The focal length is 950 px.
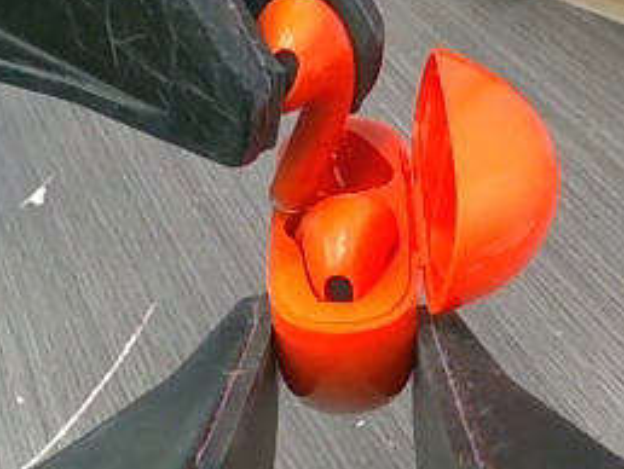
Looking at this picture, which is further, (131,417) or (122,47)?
(122,47)

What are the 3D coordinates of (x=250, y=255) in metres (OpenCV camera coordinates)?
(-0.024, 0.008, 0.388)

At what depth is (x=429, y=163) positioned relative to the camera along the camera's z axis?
13.3cm

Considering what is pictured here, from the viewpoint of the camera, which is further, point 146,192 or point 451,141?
point 146,192

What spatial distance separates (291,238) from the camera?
0.436 feet

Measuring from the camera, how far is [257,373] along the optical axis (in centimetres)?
11.7

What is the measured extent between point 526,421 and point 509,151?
0.132 feet

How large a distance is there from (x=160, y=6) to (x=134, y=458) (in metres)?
0.056

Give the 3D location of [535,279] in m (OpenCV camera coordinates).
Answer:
(0.085, 0.017, 0.355)

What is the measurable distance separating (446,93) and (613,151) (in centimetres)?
29.1

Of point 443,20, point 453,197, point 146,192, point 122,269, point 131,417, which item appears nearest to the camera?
point 131,417

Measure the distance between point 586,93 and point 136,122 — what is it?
0.337 m

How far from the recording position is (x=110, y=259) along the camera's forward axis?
1.311 ft

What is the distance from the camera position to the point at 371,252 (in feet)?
0.408

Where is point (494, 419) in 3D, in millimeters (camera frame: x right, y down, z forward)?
(18, 18, 94)

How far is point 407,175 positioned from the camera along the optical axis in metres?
0.137

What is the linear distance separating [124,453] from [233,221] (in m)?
0.318

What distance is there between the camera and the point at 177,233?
0.404 m

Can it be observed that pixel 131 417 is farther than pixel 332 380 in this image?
No

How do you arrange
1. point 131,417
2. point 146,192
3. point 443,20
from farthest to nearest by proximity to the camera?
point 443,20 → point 146,192 → point 131,417

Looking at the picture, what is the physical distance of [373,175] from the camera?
0.460ft

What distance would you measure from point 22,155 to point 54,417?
15.8cm

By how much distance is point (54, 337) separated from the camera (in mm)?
374
